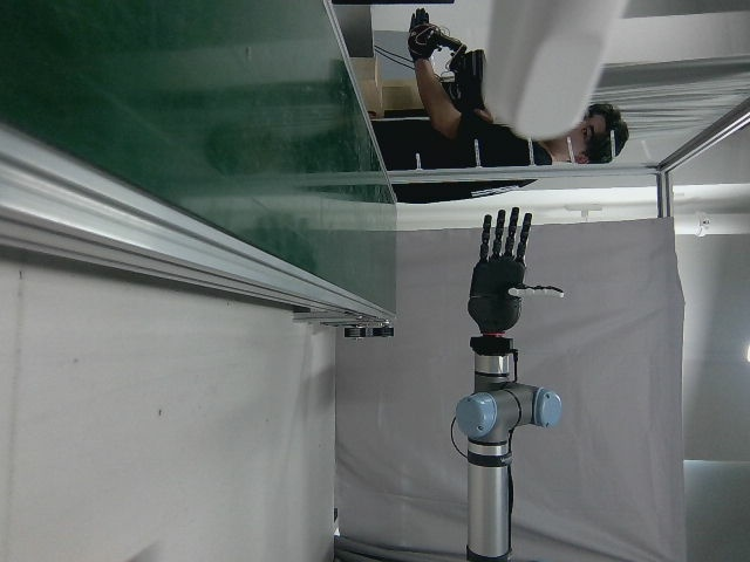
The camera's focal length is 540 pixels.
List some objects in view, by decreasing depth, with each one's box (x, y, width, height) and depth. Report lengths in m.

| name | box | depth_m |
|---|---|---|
| grey curtain | [336, 219, 348, 343] | 1.439 |
| black motion capture glove | [468, 207, 94, 128] | 1.155 |

